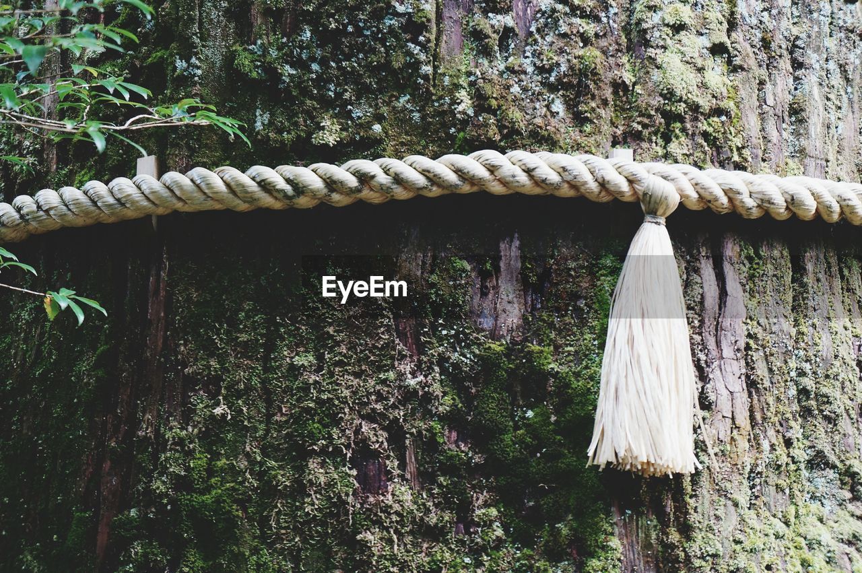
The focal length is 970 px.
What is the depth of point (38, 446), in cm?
167.8
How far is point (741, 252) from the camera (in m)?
1.623
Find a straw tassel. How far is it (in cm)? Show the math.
Pixel: (648, 355)
Endpoints: (643, 474), (653, 176)
Size in pixels = √((653 - 643)² + (474 - 176)²) = 298 px
Actual size ≈ 45.0 cm
Distance from the camera = focal length · actual size / size in pixels = 970 · 45.0 / 298 = 146.5 cm
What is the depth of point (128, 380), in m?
1.613
